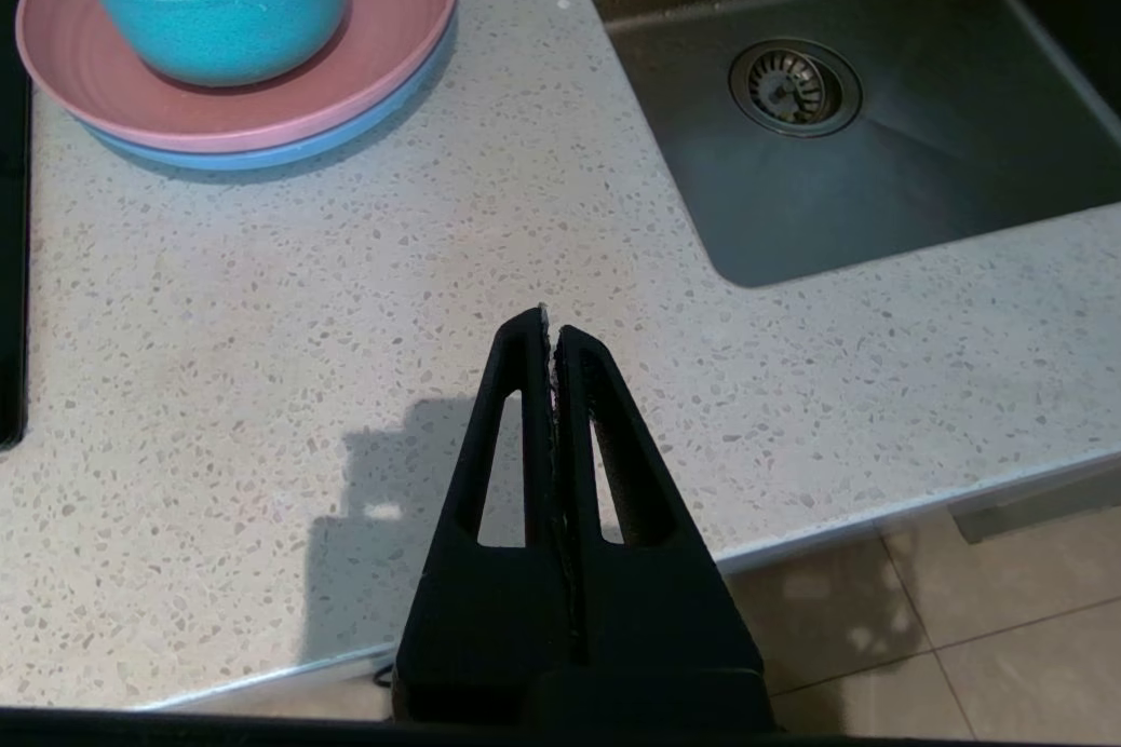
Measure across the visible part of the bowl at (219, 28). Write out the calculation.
Physical span ~ 8.9 cm
Endpoints: (118, 28), (336, 28)
Span in the image = 336 - 118 = 218 px
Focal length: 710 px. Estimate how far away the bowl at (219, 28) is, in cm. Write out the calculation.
Distance = focal length * physical span / span in the image = 710 * 8.9 / 218 = 29.0 cm
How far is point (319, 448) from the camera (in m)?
0.265
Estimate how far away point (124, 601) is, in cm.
24.4
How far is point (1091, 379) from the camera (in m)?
0.276
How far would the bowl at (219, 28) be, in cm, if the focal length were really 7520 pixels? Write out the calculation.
Distance = focal length * physical span / span in the image = 7520 * 8.9 / 218 = 307.0 cm
